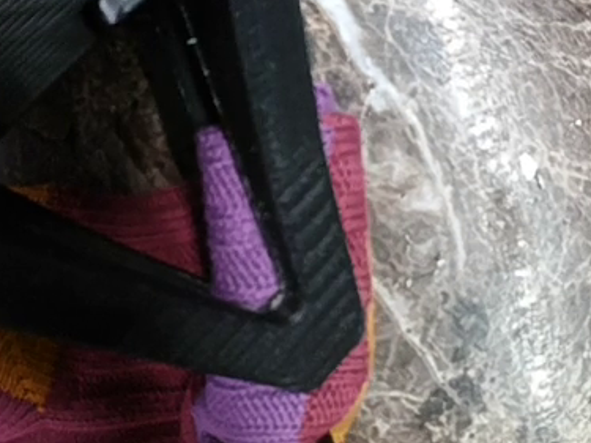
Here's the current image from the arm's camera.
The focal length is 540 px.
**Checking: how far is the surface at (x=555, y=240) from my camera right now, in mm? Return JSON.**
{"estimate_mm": 102}

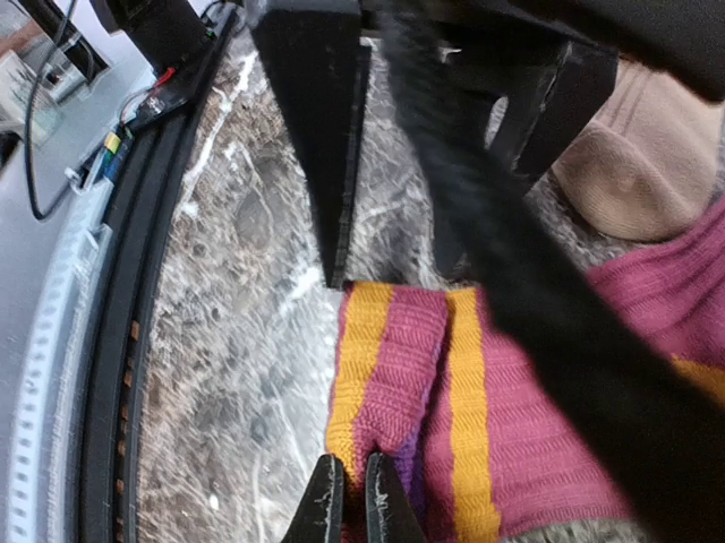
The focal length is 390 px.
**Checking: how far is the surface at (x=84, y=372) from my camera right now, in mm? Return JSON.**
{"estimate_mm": 166}

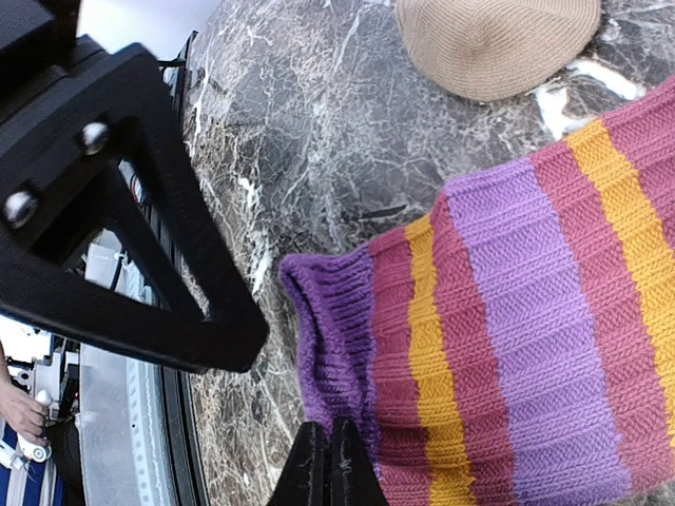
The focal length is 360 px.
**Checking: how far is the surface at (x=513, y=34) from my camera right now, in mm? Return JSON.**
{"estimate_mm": 73}

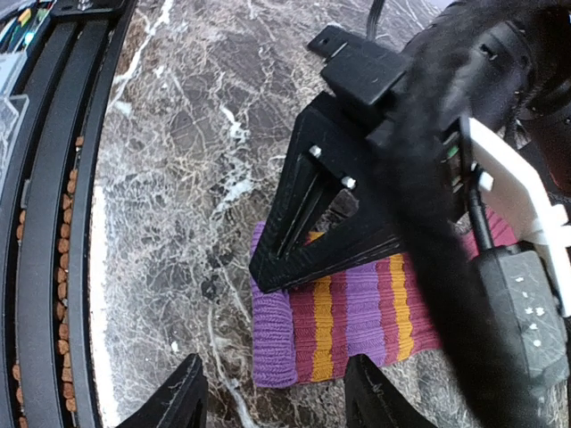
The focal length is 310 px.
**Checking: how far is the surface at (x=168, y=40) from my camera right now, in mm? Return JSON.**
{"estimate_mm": 205}

